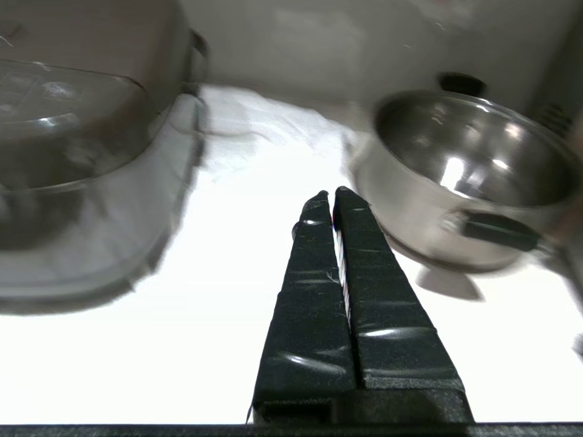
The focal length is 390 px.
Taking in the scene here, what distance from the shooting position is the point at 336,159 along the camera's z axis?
54.7cm

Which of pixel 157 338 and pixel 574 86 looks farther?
pixel 574 86

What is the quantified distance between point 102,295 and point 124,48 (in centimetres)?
21.5

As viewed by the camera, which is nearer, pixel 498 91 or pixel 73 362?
pixel 73 362

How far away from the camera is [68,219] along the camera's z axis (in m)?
0.27

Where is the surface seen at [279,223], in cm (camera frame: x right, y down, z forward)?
(-1.4, 0.6, 45.7)

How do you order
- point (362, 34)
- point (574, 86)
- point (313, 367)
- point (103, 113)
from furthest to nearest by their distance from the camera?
1. point (362, 34)
2. point (574, 86)
3. point (103, 113)
4. point (313, 367)

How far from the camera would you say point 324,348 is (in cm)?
6.7

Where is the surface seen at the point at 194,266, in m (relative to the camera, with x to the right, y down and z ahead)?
(-0.098, 0.049, 0.398)

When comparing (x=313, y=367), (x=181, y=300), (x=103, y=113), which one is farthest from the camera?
(x=181, y=300)

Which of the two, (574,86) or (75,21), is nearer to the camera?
(75,21)

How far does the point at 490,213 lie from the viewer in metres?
0.35

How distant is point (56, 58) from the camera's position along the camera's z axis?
0.895ft

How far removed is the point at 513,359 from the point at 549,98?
0.40 meters

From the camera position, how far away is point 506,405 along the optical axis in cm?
34.6

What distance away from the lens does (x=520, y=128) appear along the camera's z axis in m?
0.51

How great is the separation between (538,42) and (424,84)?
0.17 m

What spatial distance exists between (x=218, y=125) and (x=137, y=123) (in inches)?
12.08

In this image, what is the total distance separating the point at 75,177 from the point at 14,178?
0.03 m

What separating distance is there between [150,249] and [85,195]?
9.4cm

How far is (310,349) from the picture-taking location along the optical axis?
2.62 inches

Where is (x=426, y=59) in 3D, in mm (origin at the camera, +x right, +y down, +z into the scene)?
(211, -248, 600)

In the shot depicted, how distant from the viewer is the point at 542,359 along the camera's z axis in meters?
0.38
